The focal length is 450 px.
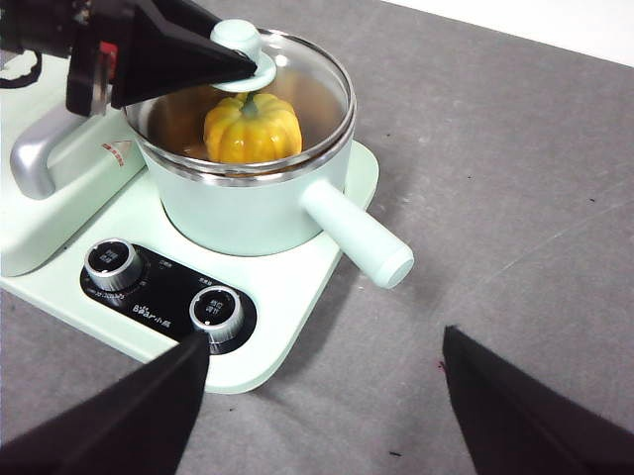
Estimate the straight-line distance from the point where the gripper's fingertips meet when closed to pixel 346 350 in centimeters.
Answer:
24.4

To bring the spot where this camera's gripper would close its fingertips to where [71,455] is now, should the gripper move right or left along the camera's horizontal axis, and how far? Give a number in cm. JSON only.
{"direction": "left", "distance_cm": 3.9}

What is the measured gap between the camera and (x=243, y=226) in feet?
1.017

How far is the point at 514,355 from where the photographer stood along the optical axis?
364 millimetres

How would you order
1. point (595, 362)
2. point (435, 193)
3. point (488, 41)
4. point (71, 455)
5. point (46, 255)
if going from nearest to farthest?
1. point (71, 455)
2. point (46, 255)
3. point (595, 362)
4. point (435, 193)
5. point (488, 41)

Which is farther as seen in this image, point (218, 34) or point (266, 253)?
point (266, 253)

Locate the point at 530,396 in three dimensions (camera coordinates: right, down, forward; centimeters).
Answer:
(3.8, 3.0, 8.4)

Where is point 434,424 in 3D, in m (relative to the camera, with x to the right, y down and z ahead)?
(0.080, 0.138, 0.328)

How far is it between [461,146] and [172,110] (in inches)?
12.56

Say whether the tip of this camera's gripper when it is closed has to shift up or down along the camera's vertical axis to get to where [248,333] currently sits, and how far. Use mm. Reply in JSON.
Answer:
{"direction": "down", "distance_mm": 36}

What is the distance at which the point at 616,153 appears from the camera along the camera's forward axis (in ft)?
1.691

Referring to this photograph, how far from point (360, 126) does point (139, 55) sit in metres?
0.314

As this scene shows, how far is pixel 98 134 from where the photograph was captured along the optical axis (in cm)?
35.1

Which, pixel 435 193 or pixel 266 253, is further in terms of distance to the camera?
pixel 435 193

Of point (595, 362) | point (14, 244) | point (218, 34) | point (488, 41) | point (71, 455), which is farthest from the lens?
point (488, 41)

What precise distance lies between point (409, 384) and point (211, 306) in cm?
16.4

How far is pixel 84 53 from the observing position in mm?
234

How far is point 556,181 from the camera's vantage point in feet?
1.587

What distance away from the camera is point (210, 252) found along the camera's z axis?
0.340 metres

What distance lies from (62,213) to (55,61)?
0.186 meters

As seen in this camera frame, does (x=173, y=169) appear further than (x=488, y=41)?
No

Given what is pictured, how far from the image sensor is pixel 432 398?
339 millimetres

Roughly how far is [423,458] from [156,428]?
0.272m

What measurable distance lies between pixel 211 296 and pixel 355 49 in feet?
1.478

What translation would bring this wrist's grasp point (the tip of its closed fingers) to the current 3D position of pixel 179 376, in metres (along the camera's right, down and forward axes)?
(-0.033, 0.002, -0.023)

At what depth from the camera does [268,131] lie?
352mm

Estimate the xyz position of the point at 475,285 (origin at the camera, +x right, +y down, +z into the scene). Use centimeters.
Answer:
(13.5, 4.5, 40.2)
